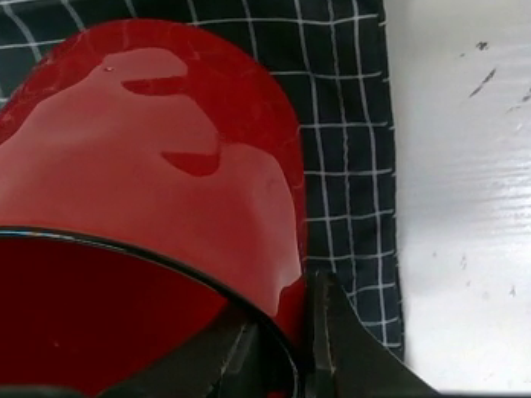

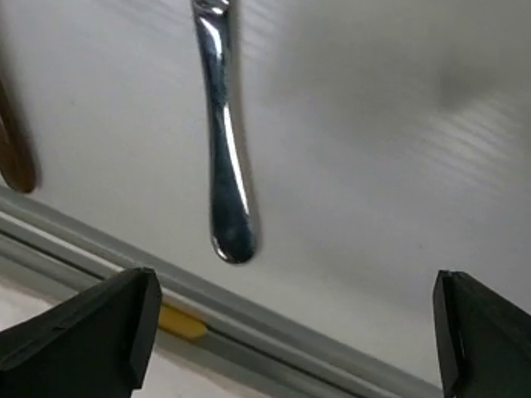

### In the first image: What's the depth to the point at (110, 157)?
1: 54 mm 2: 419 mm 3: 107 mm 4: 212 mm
3

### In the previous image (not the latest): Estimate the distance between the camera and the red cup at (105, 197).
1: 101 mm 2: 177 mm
1

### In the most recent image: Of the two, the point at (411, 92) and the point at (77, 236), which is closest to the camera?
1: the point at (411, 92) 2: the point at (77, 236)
1

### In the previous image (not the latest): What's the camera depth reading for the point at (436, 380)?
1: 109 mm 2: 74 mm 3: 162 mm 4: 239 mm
4

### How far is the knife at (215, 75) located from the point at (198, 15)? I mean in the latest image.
18 mm

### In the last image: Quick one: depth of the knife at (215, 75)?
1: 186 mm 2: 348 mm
1

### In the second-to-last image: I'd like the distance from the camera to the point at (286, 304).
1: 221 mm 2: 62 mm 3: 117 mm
3

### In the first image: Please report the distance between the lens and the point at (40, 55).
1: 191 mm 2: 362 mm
1

